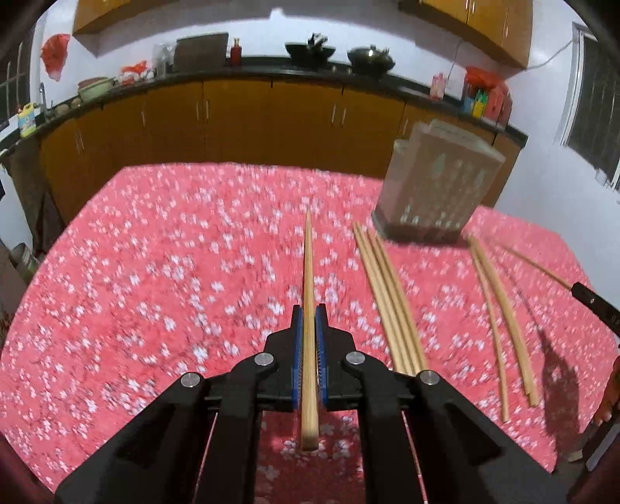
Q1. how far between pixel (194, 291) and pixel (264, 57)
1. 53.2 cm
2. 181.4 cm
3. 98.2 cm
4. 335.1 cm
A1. 2.

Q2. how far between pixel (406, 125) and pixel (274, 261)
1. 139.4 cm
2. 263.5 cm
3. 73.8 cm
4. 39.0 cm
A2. 1.

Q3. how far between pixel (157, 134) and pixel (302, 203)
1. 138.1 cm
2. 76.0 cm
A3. 1.

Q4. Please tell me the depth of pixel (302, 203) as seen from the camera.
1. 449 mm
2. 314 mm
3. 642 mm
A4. 2.

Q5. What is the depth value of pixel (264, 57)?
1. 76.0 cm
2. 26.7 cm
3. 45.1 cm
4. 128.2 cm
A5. 4.

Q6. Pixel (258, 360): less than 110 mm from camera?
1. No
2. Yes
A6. 2.

